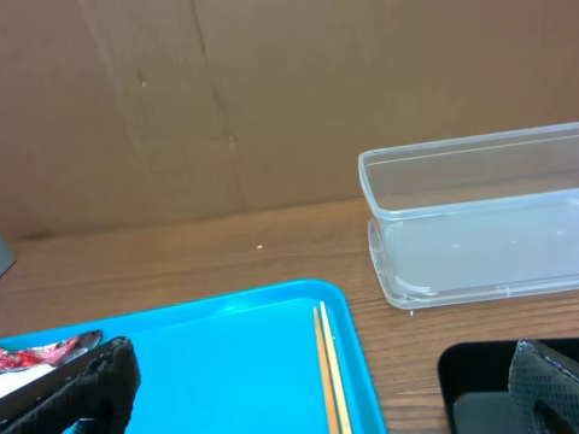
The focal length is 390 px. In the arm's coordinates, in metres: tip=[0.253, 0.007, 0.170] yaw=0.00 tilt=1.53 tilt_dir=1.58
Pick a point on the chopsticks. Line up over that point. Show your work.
Chopsticks: at (326, 350)
Going straight down, the gripper lands: below the image
Offset right in the image: about -0.025 m
Offset up in the image: about 0.184 m
Image right, in the arm's axes = (cos(yaw), sin(yaw)) = (cos(0.00), sin(0.00)) = (1.000, 0.000)
Image up, in the arm's axes = (-sin(yaw), cos(yaw)) = (0.000, 1.000)
Move = offset right * image right + offset up * image up = -0.025 * (1.000, 0.000) + 0.184 * (0.000, 1.000) = (-0.025, 0.184) m
New position = tip + move = (0.253, 0.007) + (-0.025, 0.184) = (0.228, 0.191) m
Length of the move = sqrt((-0.025)^2 + 0.184^2) = 0.186 m
Lined up before the move (within 0.02 m)? 0.186 >= 0.02, so no
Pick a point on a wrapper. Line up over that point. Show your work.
Wrapper: at (5, 356)
Going straight down, the gripper lands: below the image
Offset right in the image: about -0.332 m
Offset up in the image: about 0.198 m
Image right, in the arm's axes = (cos(yaw), sin(yaw)) = (cos(0.00), sin(0.00)) = (1.000, 0.000)
Image up, in the arm's axes = (-sin(yaw), cos(yaw)) = (0.000, 1.000)
Move = offset right * image right + offset up * image up = -0.332 * (1.000, 0.000) + 0.198 * (0.000, 1.000) = (-0.332, 0.198) m
New position = tip + move = (0.253, 0.007) + (-0.332, 0.198) = (-0.079, 0.205) m
Length of the move = sqrt((-0.332)^2 + 0.198^2) = 0.387 m
Lined up before the move (within 0.02 m)? 0.387 >= 0.02, so no
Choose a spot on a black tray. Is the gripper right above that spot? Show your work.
Black tray: at (483, 374)
Going straight down, the gripper lands: below the image
Offset right in the image: about 0.090 m
Offset up in the image: about 0.130 m
Image right, in the arm's axes = (cos(yaw), sin(yaw)) = (cos(0.00), sin(0.00)) = (1.000, 0.000)
Image up, in the arm's axes = (-sin(yaw), cos(yaw)) = (0.000, 1.000)
Move = offset right * image right + offset up * image up = 0.090 * (1.000, 0.000) + 0.130 * (0.000, 1.000) = (0.090, 0.130) m
New position = tip + move = (0.253, 0.007) + (0.090, 0.130) = (0.343, 0.137) m
Length of the move = sqrt(0.090^2 + 0.130^2) = 0.158 m
Lined up (within 0.02 m)? 0.158 >= 0.02, so no
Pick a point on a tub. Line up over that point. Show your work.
Tub: at (531, 211)
Going straight down, the gripper lands: below the image
Offset right in the image: about 0.165 m
Offset up in the image: about 0.233 m
Image right, in the arm's axes = (cos(yaw), sin(yaw)) = (cos(0.00), sin(0.00)) = (1.000, 0.000)
Image up, in the arm's axes = (-sin(yaw), cos(yaw)) = (0.000, 1.000)
Move = offset right * image right + offset up * image up = 0.165 * (1.000, 0.000) + 0.233 * (0.000, 1.000) = (0.165, 0.233) m
New position = tip + move = (0.253, 0.007) + (0.165, 0.233) = (0.418, 0.240) m
Length of the move = sqrt(0.165^2 + 0.233^2) = 0.286 m
Lined up before the move (within 0.02 m)? 0.286 >= 0.02, so no
